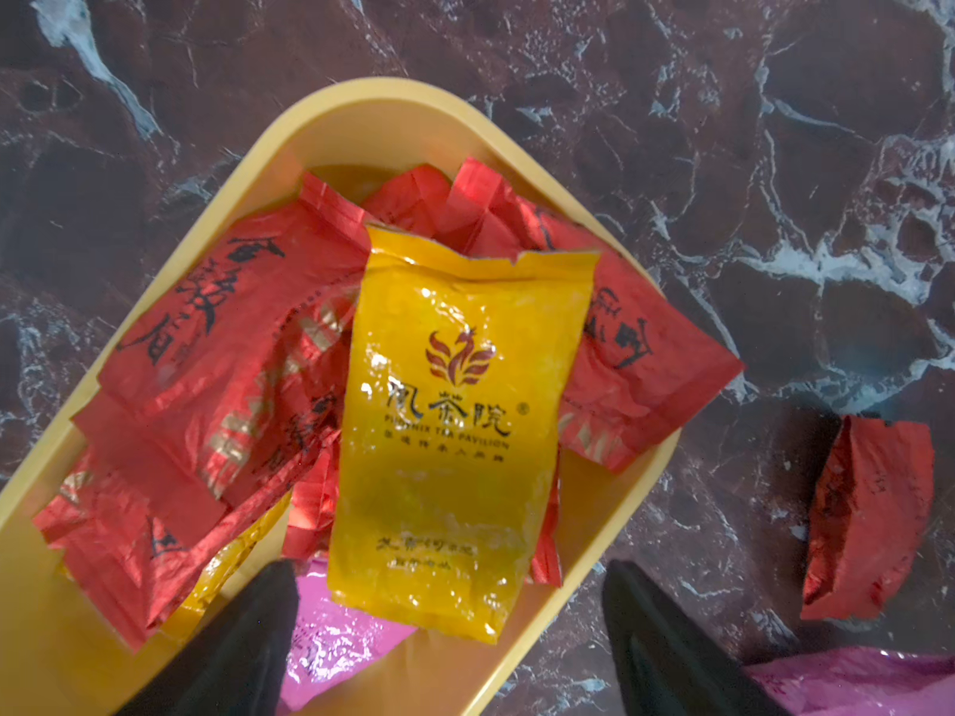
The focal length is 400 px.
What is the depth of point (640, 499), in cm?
13.9
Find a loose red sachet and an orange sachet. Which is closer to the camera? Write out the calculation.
Loose red sachet: pixel (865, 521), depth ≈ 19.5 cm
Orange sachet: pixel (443, 433), depth ≈ 9.7 cm
Depths: 9.7 < 19.5
Answer: orange sachet
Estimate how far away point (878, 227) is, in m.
0.211
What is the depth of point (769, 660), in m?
0.230
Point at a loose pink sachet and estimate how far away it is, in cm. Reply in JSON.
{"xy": [877, 682], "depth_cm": 19.6}
